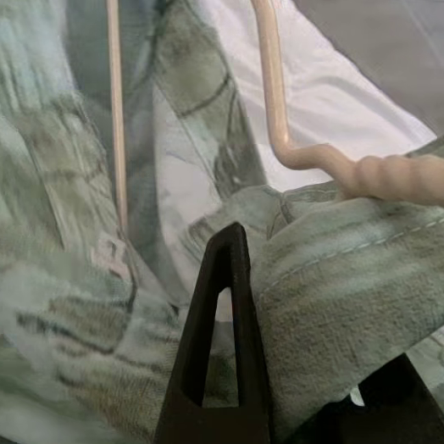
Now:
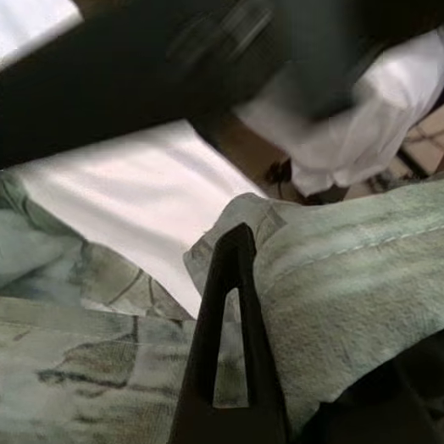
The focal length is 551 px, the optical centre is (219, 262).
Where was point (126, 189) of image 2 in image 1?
[322, 126]
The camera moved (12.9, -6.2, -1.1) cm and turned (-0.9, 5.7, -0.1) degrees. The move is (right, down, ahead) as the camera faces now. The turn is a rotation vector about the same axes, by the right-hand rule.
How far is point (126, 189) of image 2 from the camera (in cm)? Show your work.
Match in image 1: (322, 126)
Lens distortion: small
Without the rotation = (322, 126) rotated by (0.9, -5.7, 0.1) degrees = (267, 119)
Shift in x = 267 − 126 = 141 px
Pixels from centre = 267 − 219 = 48 px
Depth = (focal length × move right − pixels from centre × move ahead) ÷ shift = (551 × 12.9 − 48 × (-1.1)) ÷ 141 = (7107.9 − (-52.8)) ÷ 141 = 7160.7 ÷ 141 = 50.8 cm
